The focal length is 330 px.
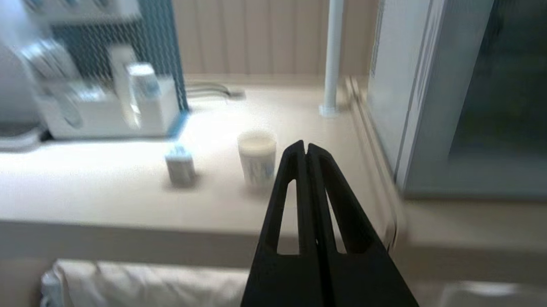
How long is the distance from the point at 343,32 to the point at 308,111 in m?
0.286

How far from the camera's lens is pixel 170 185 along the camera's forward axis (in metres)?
0.627

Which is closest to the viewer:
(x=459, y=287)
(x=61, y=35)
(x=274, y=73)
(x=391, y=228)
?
(x=391, y=228)

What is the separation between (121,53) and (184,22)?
1.070 feet

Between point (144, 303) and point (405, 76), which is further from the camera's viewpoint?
point (144, 303)

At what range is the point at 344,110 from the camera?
3.005 feet

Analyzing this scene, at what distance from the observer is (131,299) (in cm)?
82.5

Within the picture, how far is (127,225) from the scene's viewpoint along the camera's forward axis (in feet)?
1.741

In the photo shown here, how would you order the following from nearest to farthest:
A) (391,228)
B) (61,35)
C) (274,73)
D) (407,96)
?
(391,228) < (407,96) < (61,35) < (274,73)

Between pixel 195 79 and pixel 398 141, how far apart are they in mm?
754

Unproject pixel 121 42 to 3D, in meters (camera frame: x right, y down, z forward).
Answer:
(-0.367, -0.269, 0.817)

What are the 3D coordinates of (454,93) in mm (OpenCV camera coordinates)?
(259, -86, 475)

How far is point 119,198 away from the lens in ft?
1.941

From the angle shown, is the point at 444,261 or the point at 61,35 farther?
the point at 61,35

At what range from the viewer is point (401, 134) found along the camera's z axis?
0.567 metres

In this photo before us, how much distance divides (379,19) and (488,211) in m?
0.455

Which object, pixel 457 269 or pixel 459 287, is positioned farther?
pixel 459 287

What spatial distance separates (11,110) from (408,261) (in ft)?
3.080

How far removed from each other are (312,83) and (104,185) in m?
0.705

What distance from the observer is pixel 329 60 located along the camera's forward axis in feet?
2.818

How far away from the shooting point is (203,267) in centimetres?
56.0

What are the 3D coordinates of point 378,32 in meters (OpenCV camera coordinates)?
(0.237, -0.273, 0.759)

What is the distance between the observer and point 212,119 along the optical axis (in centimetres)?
88.4
